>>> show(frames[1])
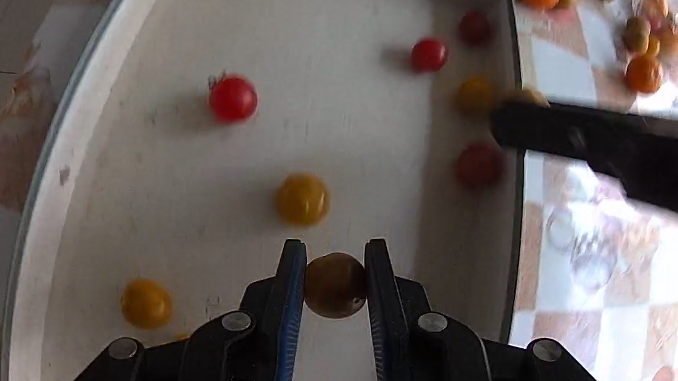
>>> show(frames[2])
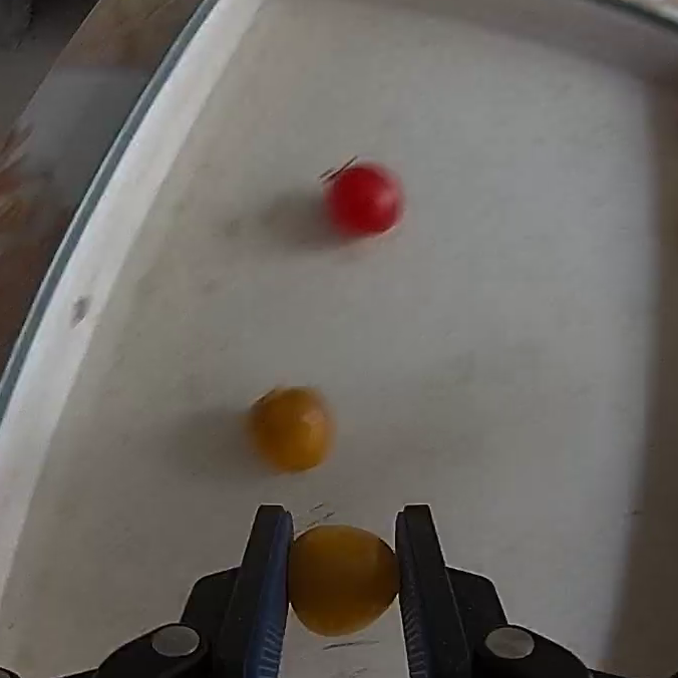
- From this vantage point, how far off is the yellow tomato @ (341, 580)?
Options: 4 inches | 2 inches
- 4 inches
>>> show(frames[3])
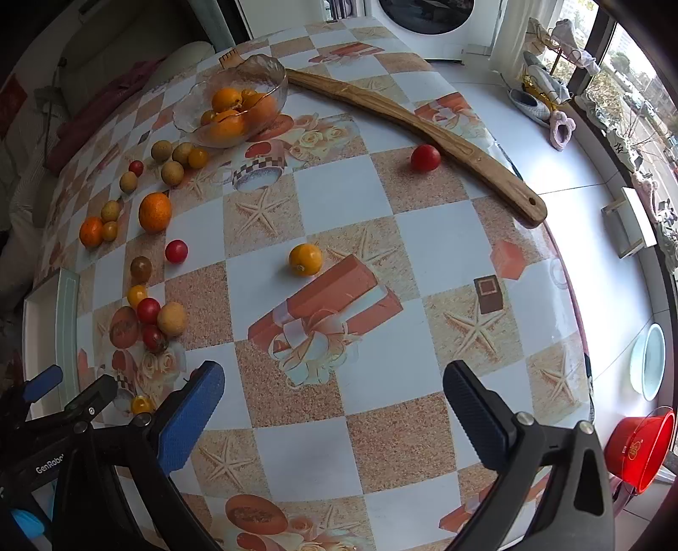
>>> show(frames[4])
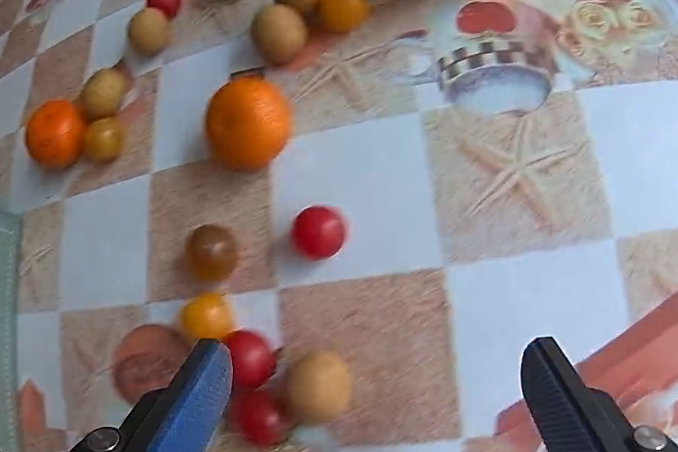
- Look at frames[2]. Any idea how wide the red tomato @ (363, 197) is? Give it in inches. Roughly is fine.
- 1 inch.
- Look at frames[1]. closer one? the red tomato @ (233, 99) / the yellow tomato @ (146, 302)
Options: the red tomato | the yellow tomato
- the yellow tomato
